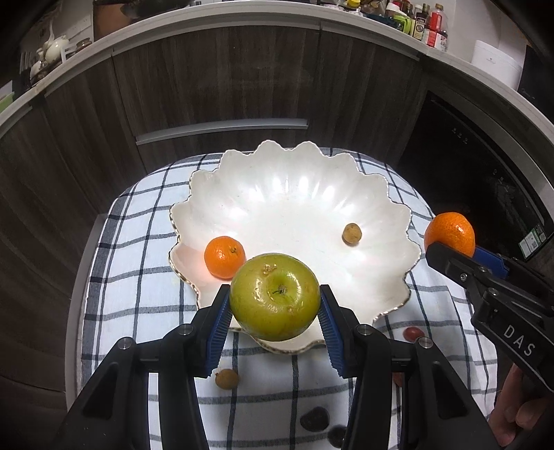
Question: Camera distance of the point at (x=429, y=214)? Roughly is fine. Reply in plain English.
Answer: 31 cm from the camera.

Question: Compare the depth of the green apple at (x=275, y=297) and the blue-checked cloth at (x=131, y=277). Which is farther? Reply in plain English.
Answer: The blue-checked cloth is the more distant one.

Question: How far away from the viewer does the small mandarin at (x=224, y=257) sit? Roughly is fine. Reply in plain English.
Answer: I'd estimate 21 cm.

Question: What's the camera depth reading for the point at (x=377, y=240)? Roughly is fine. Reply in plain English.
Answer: Close to 26 cm.

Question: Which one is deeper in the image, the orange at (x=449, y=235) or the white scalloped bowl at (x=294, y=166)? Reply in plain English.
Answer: The white scalloped bowl lies farther out.

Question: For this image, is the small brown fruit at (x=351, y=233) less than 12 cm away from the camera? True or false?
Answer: false

